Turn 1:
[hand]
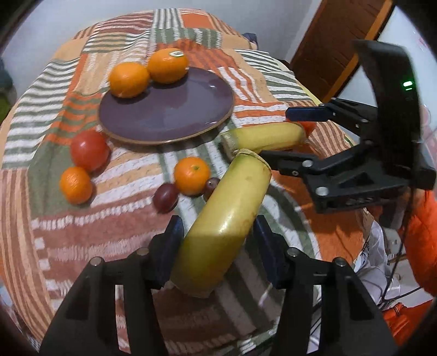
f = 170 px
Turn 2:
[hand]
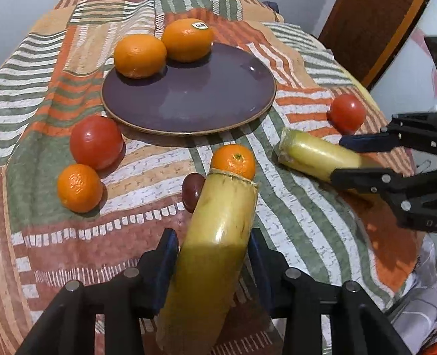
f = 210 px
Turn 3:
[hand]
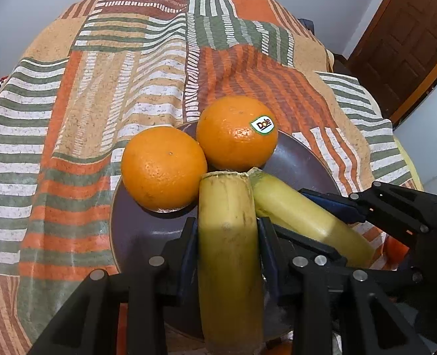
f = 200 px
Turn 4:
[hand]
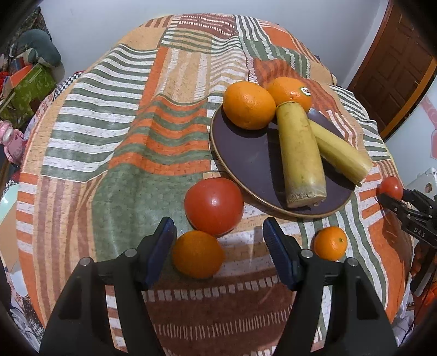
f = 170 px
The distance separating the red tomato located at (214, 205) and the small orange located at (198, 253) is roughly 3 centimetres.
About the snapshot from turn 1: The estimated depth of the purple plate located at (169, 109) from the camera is 20 centimetres.
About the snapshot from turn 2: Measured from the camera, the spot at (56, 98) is 17 centimetres away.
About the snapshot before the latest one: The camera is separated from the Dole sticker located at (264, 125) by 14 centimetres.
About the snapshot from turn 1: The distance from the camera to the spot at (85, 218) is 12 centimetres.
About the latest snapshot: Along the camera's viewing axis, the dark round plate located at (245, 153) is 17 centimetres out.
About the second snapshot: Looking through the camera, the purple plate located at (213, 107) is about 19 centimetres away.
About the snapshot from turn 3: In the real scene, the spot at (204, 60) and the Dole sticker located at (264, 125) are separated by 16 centimetres, point to point.
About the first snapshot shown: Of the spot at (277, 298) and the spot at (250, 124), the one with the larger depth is the spot at (250, 124).
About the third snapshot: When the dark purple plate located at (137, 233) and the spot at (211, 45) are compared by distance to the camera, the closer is the dark purple plate located at (137, 233).
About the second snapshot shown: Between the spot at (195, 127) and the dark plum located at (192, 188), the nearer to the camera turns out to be the dark plum located at (192, 188).
